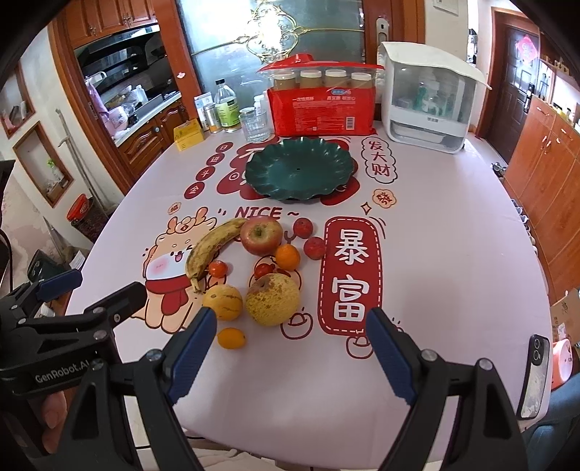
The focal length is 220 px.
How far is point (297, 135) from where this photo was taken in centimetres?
55.6

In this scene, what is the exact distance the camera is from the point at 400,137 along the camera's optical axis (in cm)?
50.1

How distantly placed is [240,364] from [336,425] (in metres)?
0.148

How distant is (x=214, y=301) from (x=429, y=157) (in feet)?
1.940

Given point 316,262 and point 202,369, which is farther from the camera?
point 316,262

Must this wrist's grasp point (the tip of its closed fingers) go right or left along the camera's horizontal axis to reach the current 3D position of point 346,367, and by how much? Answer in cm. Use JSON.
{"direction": "right", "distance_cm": 6.9}

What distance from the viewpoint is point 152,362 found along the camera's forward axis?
6.8 centimetres

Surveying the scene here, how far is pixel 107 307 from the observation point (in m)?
0.088

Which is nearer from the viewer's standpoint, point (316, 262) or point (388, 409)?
point (388, 409)

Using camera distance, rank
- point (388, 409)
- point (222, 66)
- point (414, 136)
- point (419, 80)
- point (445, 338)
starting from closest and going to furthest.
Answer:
point (388, 409) < point (445, 338) < point (419, 80) < point (414, 136) < point (222, 66)

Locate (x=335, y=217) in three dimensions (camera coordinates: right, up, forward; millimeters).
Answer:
(77, 55, 380)

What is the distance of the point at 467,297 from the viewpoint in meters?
0.262

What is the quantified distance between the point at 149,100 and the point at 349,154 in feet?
5.854

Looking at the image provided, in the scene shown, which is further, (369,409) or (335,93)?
(335,93)

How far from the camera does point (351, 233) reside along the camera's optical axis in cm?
35.8

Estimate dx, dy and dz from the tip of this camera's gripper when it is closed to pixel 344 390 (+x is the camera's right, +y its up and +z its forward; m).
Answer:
(0.065, -0.137, 0.098)

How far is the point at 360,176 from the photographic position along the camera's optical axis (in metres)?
0.439

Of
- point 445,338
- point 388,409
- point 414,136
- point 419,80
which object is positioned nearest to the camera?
point 388,409

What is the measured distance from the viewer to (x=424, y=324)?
0.256 m

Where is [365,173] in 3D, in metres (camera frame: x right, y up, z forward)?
(0.163, 0.167, 0.445)

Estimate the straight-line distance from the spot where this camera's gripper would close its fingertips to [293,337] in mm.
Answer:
166

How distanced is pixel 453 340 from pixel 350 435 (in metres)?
0.190

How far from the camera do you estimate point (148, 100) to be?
118.7 cm

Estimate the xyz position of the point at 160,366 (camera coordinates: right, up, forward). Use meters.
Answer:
(-0.052, -0.047, 0.068)

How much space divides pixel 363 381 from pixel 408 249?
216mm

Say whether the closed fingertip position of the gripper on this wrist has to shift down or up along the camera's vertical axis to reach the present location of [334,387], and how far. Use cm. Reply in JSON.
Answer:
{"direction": "down", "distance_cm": 13.4}

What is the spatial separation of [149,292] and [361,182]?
465 mm
